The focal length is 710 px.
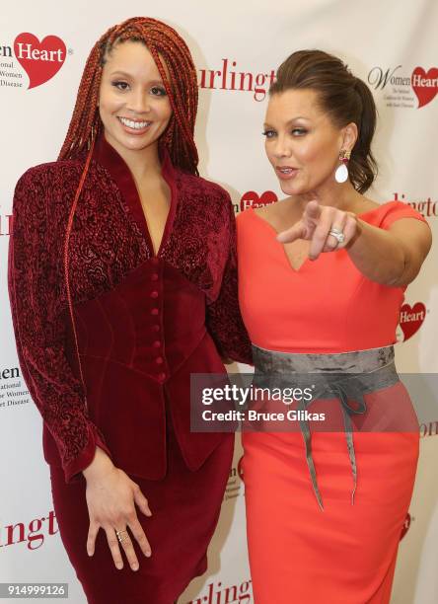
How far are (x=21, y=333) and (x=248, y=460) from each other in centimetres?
62

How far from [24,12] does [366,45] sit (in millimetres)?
1080

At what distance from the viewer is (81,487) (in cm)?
144

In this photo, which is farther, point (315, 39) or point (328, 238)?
point (315, 39)

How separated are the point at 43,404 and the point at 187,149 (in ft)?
2.05

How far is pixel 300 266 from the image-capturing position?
155cm

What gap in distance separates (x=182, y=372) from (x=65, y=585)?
1041 millimetres

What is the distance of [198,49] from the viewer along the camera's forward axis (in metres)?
2.08

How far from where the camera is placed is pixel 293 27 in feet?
7.15

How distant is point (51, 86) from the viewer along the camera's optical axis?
1.89m

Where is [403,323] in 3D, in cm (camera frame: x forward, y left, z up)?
(255, -66, -8)

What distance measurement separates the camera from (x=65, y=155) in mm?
1448

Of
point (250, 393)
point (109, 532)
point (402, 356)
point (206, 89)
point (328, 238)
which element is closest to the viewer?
point (328, 238)

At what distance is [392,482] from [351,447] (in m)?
0.12

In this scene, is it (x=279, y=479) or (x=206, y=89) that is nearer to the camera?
(x=279, y=479)

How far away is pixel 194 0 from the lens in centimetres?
204

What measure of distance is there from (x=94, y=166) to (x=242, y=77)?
90 centimetres

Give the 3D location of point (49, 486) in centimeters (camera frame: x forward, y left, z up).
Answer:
(208, 49, -54)

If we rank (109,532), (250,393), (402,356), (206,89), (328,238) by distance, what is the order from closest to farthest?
(328,238), (109,532), (250,393), (206,89), (402,356)

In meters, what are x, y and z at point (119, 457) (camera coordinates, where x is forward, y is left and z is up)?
(1.44, 0.20, -0.31)

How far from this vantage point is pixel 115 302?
140cm

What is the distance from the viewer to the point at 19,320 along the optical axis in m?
1.35

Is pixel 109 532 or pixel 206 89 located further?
pixel 206 89
